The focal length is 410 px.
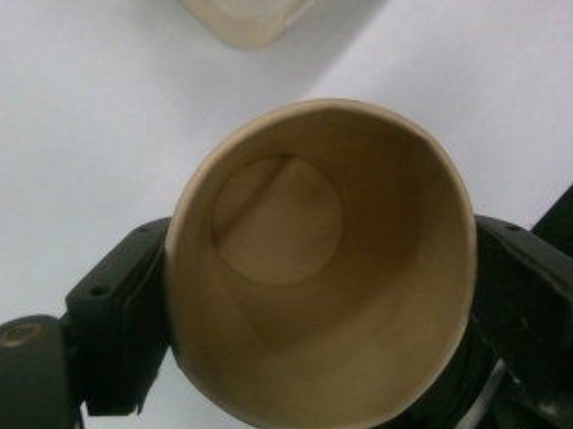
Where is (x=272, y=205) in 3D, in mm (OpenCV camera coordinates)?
(-6, -4, 163)

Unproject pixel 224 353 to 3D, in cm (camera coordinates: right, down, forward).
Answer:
(-1.4, 3.2, 9.2)

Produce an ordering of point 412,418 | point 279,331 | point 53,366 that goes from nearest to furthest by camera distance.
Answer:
point 53,366 < point 279,331 < point 412,418

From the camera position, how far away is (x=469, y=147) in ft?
1.039

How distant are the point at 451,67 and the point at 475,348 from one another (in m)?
0.258

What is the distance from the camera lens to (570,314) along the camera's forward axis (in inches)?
2.46

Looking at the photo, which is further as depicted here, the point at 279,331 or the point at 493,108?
the point at 493,108

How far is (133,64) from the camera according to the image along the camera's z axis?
0.883 feet

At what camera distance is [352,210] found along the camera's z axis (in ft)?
0.478

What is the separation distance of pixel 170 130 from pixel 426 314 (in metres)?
0.232

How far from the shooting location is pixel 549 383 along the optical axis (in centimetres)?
6.8

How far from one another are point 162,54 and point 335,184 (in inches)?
7.19

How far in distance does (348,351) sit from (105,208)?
22.8cm

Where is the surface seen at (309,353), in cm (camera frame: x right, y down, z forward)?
(0.6, 3.5, 10.0)

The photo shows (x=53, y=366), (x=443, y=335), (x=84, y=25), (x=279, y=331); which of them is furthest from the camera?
(x=84, y=25)

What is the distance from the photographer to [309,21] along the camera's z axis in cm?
28.7

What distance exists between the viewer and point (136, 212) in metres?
0.278

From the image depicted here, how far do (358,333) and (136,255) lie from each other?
2.23 inches

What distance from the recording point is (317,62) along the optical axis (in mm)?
290

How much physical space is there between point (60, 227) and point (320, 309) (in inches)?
8.69

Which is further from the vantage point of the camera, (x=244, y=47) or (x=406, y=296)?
(x=244, y=47)

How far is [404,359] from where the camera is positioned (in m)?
0.088
